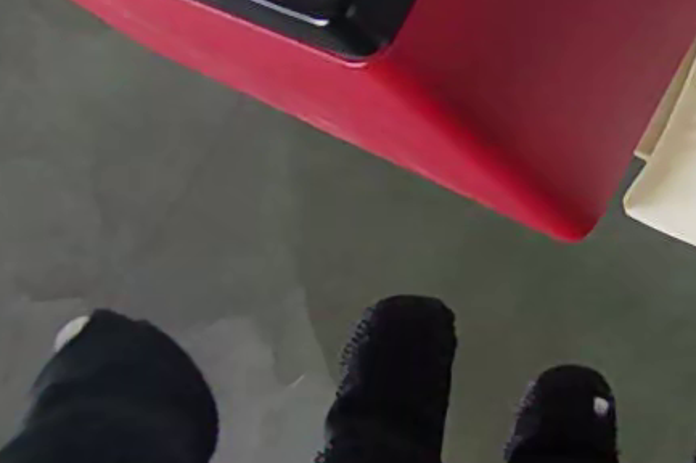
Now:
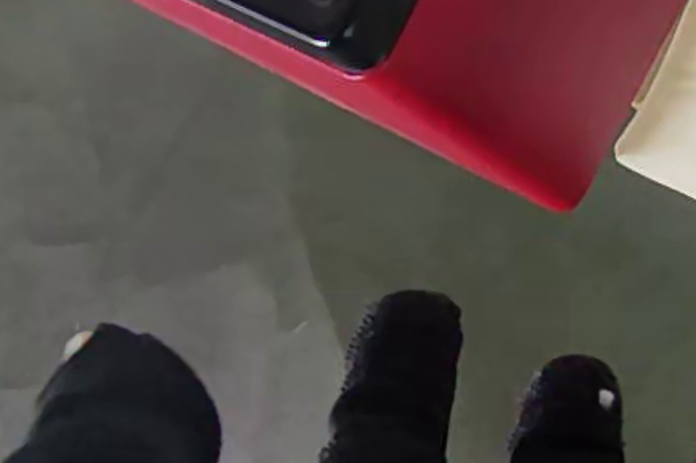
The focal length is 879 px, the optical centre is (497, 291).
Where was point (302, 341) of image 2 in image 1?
[299, 393]
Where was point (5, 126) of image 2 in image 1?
[9, 180]
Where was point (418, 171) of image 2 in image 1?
[423, 224]
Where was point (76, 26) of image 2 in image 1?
[85, 83]
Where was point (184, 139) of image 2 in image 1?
[187, 192]
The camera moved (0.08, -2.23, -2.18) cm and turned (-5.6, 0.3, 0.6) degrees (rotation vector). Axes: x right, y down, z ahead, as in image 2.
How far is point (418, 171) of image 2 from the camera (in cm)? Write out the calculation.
Same point in image 1: (423, 224)
Lens distortion: small
With the camera's turn undone = (423, 224) rotated by (5.6, -0.3, -0.6) degrees = (416, 137)
Shift in y = 137 - 171 = -34 px
Pixels from centre = 137 - 291 = -154 px
Depth = (focal length * move down - pixels from centre * move ahead) / shift = (879 * (-2.23) - (-154) * (-2.18)) / (-34) = (-1960.17 - 335.72) / (-34) = -2295.89 / (-34) = 67.5 cm
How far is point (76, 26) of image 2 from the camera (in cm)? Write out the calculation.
Same point in image 1: (85, 83)
Lens distortion: small
With the camera's turn undone = (85, 83) rotated by (5.6, -0.3, -0.6) degrees = (65, -6)
Shift in y = -6 - 26 = -32 px
Pixels from centre = -6 - 291 = -297 px
Depth = (focal length * move down - pixels from centre * move ahead) / shift = (879 * (-2.23) - (-297) * (-2.18)) / (-32) = (-1960.17 - 647.46) / (-32) = -2607.63 / (-32) = 81.5 cm
